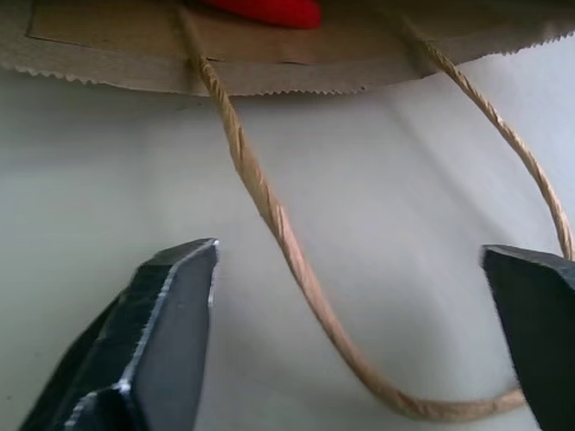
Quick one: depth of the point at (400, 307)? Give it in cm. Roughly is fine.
Somewhere near 12 cm.
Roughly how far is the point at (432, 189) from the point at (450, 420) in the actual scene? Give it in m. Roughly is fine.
Roughly 0.07 m.
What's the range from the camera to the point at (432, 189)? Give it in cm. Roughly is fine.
The camera is 14 cm from the point at (432, 189).
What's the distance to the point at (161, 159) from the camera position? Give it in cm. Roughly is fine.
About 13 cm from the camera.
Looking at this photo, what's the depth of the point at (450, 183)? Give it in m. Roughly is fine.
The depth is 0.14 m.
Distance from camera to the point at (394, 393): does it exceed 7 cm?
yes
